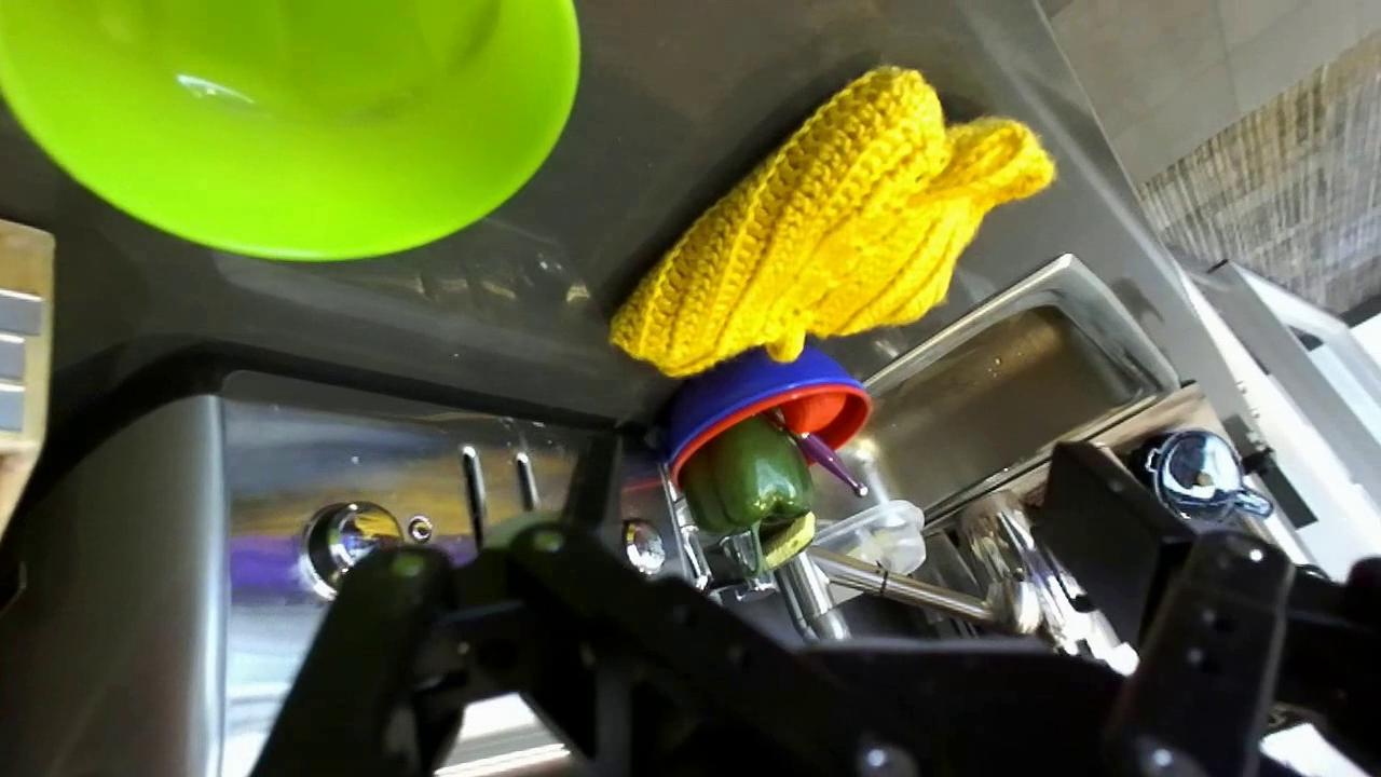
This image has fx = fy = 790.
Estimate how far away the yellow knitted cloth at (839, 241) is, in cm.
37.2
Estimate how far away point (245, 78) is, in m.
0.185
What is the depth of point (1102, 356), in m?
0.968
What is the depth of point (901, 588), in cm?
94.2
